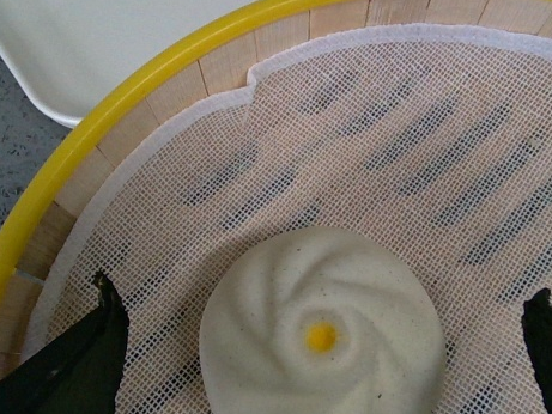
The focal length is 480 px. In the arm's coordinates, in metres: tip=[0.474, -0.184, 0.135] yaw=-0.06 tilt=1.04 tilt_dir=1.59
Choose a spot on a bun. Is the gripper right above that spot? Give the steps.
Bun: pixel (320, 369)
Going straight down, the gripper lands at: (318, 314)
Gap right in the picture ≈ 0.000 m
Gap up in the picture ≈ -0.012 m
Picture right, in the arm's axes = (cos(yaw), sin(yaw)) = (cos(-0.06), sin(-0.06)) = (0.998, -0.060)
Picture up, in the arm's axes = (-sin(yaw), cos(yaw)) = (0.060, 0.998)
Move = gap right * picture right + gap up * picture up = 0.000 * (0.998, -0.060) + (-0.012) * (0.060, 0.998) = (-0.001, -0.012) m
Goal = tip + move = (0.474, -0.184) + (-0.001, -0.012) = (0.473, -0.196) m
Length of the move = sqrt((-0.001)^2 + (-0.012)^2) = 0.012 m
Lined up (within 0.02 m)? 0.012 < 0.02, so yes
